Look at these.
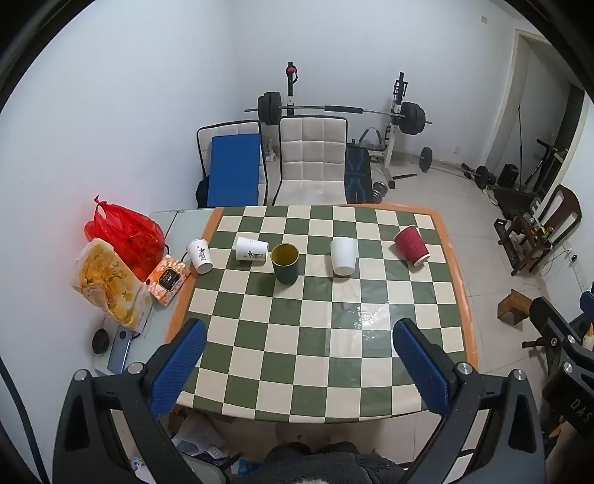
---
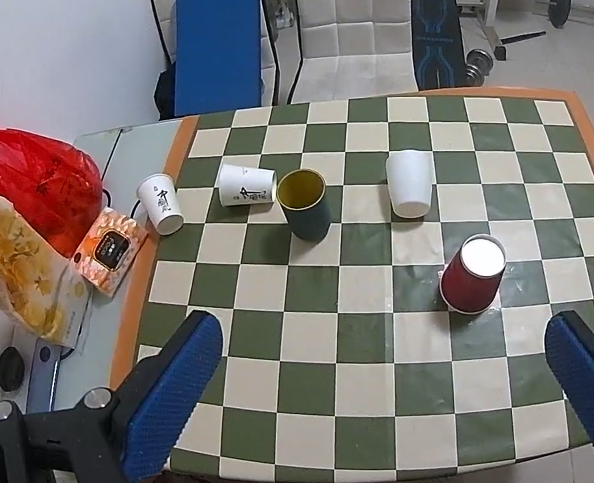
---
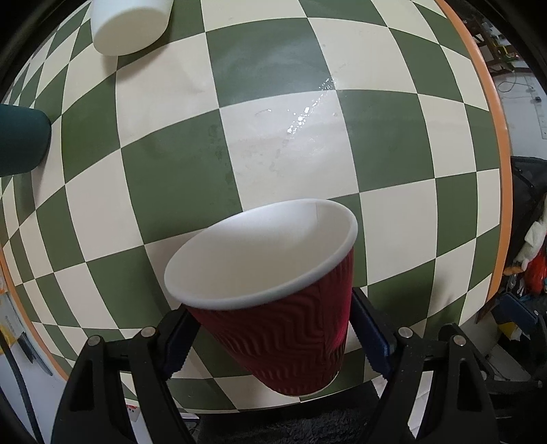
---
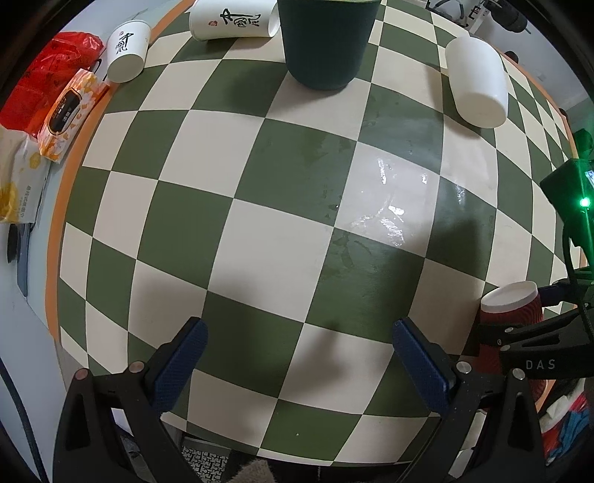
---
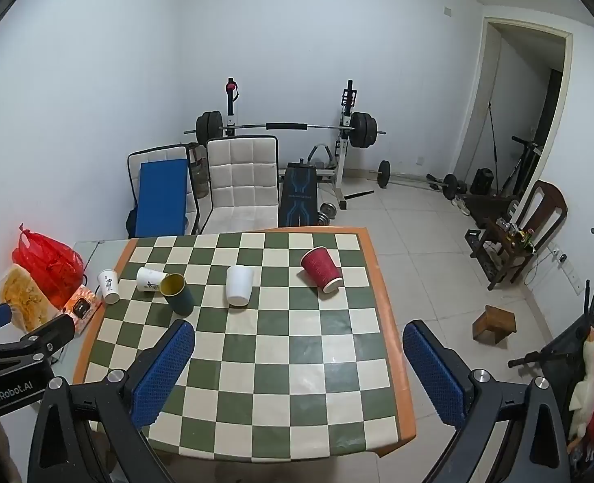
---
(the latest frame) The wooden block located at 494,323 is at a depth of 1139mm.
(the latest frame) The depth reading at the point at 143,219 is 1176mm.
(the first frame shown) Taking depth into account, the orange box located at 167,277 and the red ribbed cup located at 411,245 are 729mm apart.
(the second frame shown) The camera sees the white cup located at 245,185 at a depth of 645mm.
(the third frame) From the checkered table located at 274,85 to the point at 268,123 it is 28mm.
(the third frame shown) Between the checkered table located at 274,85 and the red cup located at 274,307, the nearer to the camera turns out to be the red cup.
